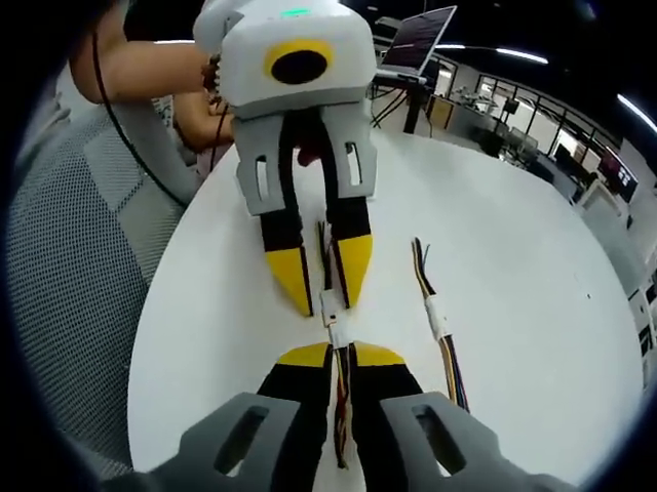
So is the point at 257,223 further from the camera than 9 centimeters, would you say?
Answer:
Yes
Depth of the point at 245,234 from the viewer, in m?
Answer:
0.185 meters
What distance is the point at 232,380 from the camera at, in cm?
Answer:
10.4 centimeters
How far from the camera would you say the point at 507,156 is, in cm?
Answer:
331.5 centimeters
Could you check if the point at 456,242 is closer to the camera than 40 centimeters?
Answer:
Yes
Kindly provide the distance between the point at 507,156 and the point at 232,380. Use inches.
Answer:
213.0 inches
